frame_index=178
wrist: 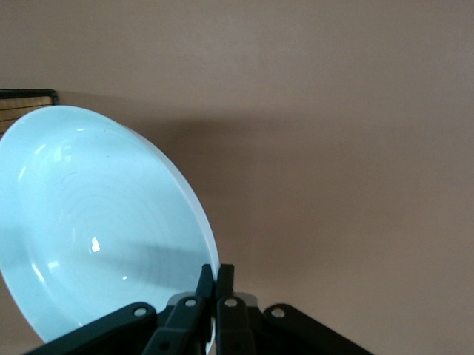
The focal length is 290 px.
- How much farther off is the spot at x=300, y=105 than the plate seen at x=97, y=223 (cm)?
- 29.4 centimeters
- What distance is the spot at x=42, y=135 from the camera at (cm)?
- 15.2 centimeters
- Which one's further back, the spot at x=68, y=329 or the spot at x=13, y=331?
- The spot at x=13, y=331
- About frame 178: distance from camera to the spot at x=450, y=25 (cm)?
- 43.1 centimeters
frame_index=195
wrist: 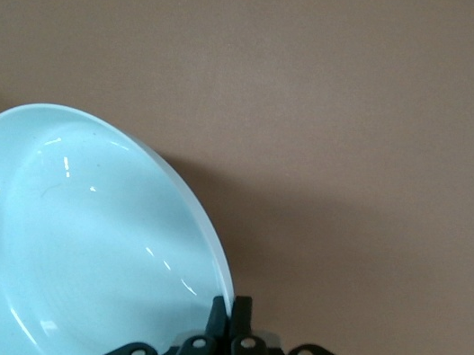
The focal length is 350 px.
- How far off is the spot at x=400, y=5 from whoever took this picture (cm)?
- 29.4 centimeters
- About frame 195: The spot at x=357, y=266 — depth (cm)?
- 32.1 centimeters
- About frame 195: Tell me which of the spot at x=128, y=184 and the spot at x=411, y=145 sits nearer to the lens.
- The spot at x=128, y=184
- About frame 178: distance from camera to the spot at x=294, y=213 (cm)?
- 52.5 centimeters
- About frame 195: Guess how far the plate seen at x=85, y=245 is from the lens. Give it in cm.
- 17.7 centimeters
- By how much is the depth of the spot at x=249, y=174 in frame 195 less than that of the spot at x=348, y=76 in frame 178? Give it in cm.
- 13.3 centimeters
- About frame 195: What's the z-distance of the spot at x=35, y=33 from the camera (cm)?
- 31.2 centimeters
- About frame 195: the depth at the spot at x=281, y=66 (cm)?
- 30.5 centimeters
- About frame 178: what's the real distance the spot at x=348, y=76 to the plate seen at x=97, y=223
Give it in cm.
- 42.5 centimeters
